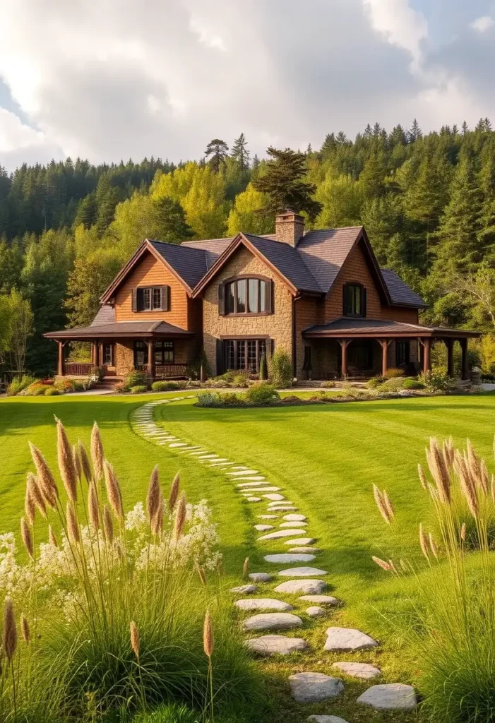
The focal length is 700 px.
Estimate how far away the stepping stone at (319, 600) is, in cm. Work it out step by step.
Endpoints: (299, 598), (339, 602)
Real span ≈ 30.6 cm
Apparent span = √((339 - 299)² + (602 - 598)²) = 40 px
Distance = focal length × real span / apparent span = 700 × 30.6 / 40 = 535.5 cm
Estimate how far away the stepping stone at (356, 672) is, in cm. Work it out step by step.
Endpoints: (332, 667), (381, 673)
Real span ≈ 28.6 cm
Apparent span = √((381 - 332)² + (673 - 667)²) = 49 px
Distance = focal length × real span / apparent span = 700 × 28.6 / 49 = 408.6 cm
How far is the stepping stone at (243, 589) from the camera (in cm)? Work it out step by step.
Endpoints: (229, 592), (257, 587)
Real span ≈ 21.4 cm
Apparent span = √((257 - 229)² + (592 - 587)²) = 28 px
Distance = focal length × real span / apparent span = 700 × 21.4 / 28 = 535.0 cm
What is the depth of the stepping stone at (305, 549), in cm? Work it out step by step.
Endpoints: (287, 548), (320, 550)
Real span ≈ 30.7 cm
Apparent span = √((320 - 287)² + (550 - 548)²) = 33 px
Distance = focal length × real span / apparent span = 700 × 30.7 / 33 = 651.2 cm
